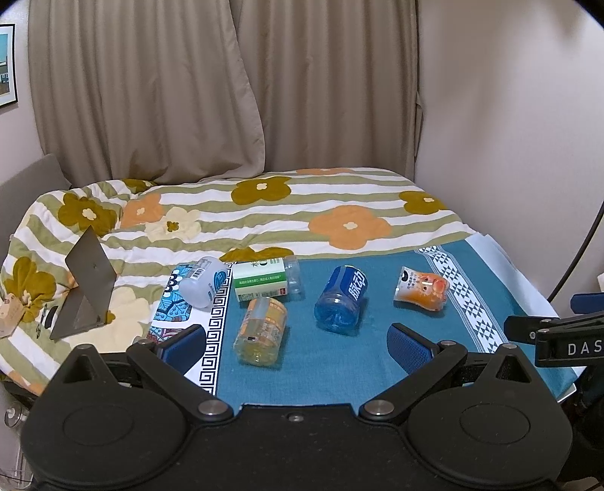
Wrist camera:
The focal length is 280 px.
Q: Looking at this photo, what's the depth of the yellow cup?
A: Roughly 14.0 inches.
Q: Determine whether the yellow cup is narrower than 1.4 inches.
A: nope
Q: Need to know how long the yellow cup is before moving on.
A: Around 3.8 inches long.
